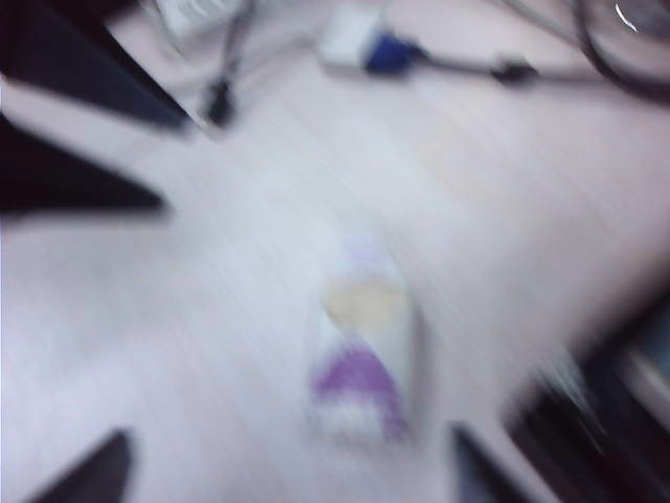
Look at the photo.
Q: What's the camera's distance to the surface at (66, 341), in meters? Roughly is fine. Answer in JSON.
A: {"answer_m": 0.31}
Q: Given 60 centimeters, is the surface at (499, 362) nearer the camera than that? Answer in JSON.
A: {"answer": true}
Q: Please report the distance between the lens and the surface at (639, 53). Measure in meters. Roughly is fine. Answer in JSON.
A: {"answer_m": 0.33}
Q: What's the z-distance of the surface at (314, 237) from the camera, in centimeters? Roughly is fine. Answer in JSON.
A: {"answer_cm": 31}
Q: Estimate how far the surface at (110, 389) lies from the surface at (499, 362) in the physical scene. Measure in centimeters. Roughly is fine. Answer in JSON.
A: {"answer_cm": 22}
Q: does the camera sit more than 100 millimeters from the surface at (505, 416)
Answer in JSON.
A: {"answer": true}
